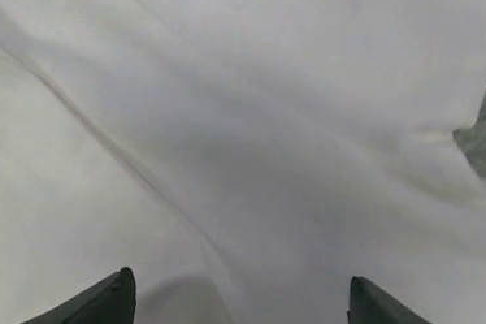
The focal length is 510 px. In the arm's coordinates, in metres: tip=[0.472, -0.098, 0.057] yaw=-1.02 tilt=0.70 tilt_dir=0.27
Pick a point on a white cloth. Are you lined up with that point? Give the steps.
White cloth: pixel (281, 65)
Going straight down, the gripper lands at: (219, 250)
Error right in the image ≈ 0.021 m
Error up in the image ≈ 0.065 m
Image right, in the arm's axes = (cos(yaw), sin(yaw)) = (cos(-1.02), sin(-1.02)) = (0.523, -0.852)
Image up, in the arm's axes = (-sin(yaw), cos(yaw)) = (0.852, 0.523)
Move = error right × image right + error up × image up = 0.021 × (0.523, -0.852) + 0.065 × (0.852, 0.523) = (0.066, 0.016) m
Goal = tip + move = (0.472, -0.098) + (0.066, 0.016) = (0.538, -0.082) m
Length of the move = √(0.066² + 0.016²) = 0.068 m
Lined up (within 0.02 m)? 0.068 ≥ 0.02, so no
